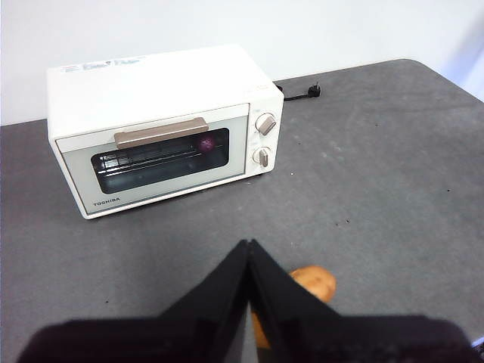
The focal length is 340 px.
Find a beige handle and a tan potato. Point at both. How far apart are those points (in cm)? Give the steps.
Beige handle: at (150, 135), depth ≈ 49.7 cm
Tan potato: at (313, 277), depth ≈ 50.4 cm
Offset across the image ≈ 31.6 cm
Depth offset = 50.4 − 49.7 = 0.7 cm
Total distance = √(offset across the image² + depth offset²) = √(31.6² + 0.7²) = 31.6 cm
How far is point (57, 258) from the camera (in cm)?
57.5
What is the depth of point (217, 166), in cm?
64.2
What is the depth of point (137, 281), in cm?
55.1
